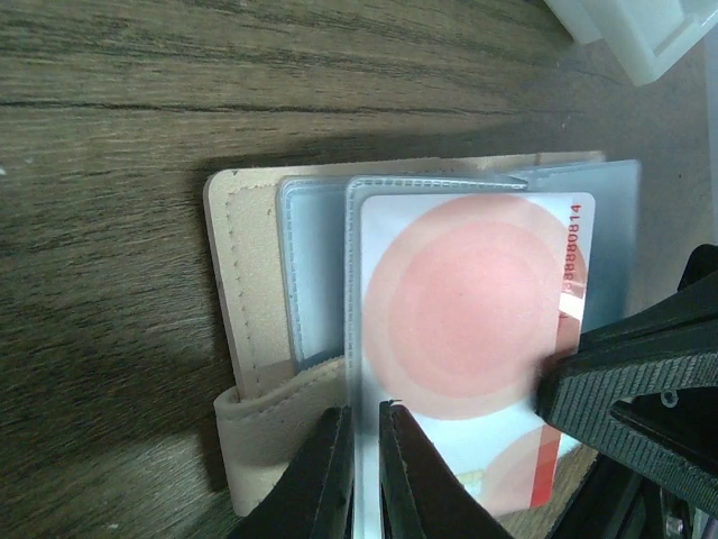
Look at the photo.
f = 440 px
how far the credit card from gripper fingers

about 3 centimeters

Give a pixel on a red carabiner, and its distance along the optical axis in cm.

I don't see the red carabiner anywhere in the frame.

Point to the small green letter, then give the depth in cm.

I can't spot any small green letter.

Where in the image do you see the card holder, and how far from the camera (in cm)?

(241, 281), 8 centimeters

